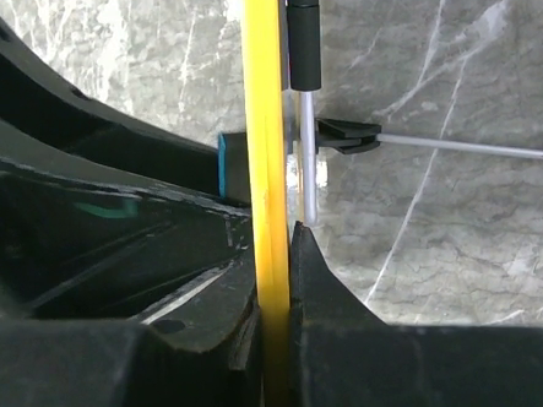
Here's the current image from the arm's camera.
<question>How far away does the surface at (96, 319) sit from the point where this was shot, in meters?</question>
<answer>0.163 metres</answer>
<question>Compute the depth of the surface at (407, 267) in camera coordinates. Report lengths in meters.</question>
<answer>0.310 metres</answer>
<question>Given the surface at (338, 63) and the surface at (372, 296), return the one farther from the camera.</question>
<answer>the surface at (372, 296)</answer>
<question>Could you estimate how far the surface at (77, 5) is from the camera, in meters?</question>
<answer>0.376 metres</answer>
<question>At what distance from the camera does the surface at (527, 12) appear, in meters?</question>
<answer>0.223 metres</answer>
